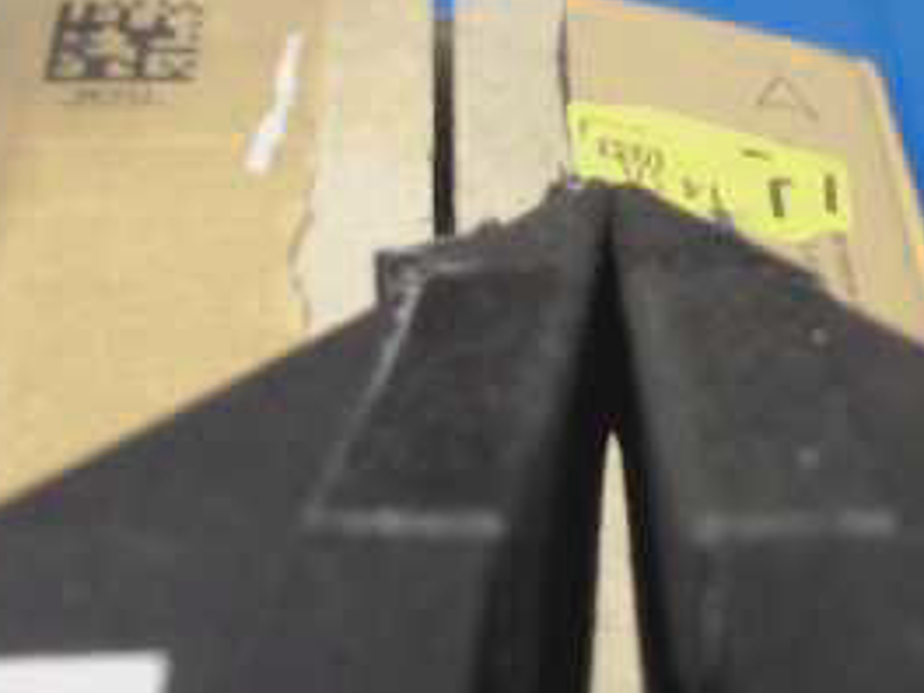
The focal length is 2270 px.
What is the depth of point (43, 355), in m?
0.39
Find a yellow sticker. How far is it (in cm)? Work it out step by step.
Position in the image: (782, 194)
Edges: (573, 136), (853, 213)
Size in the image = sqrt((853 - 573)^2 + (213 - 136)^2) = 290 px
True size: about 6.0 cm
Distance from the camera = focal length * true size / size in the image = 2270 * 6.0 / 290 = 47.0 cm
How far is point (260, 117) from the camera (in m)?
0.45
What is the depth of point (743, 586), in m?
0.09
